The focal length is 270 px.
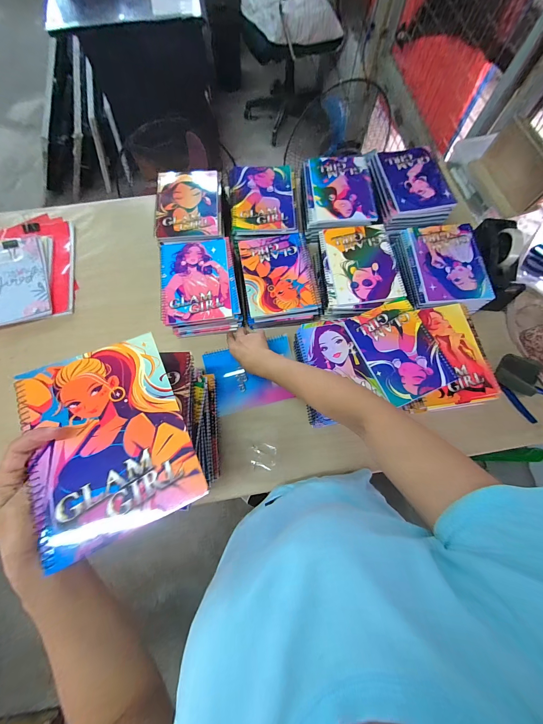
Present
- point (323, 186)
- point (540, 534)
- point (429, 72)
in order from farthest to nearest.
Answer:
point (429, 72), point (323, 186), point (540, 534)

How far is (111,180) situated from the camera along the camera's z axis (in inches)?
82.57

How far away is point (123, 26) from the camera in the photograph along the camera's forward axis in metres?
1.478

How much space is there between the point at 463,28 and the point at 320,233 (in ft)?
3.483

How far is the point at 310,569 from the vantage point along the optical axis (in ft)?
0.671

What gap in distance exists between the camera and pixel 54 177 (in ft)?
6.473

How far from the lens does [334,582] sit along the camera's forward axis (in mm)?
192

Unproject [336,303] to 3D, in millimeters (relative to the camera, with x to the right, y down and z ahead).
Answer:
(140, -126, 580)

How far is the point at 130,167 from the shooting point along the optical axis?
6.854ft

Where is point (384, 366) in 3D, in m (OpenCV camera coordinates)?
(0.223, 0.010, 0.528)

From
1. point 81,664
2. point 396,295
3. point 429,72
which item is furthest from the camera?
point 429,72

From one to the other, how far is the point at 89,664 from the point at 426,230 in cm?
92.1

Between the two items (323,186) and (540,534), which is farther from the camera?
(323,186)

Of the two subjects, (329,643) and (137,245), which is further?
(137,245)

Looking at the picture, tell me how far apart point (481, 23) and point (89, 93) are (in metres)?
2.148

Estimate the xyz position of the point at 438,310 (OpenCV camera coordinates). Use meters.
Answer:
(0.360, -0.112, 0.576)

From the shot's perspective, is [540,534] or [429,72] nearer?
[540,534]

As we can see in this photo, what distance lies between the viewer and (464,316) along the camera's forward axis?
1.881 ft

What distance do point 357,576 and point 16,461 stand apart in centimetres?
31.0

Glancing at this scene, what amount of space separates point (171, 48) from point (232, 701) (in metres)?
2.494

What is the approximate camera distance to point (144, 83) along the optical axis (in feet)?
5.482

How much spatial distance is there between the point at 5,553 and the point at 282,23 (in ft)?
9.121

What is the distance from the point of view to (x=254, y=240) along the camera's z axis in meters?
0.642
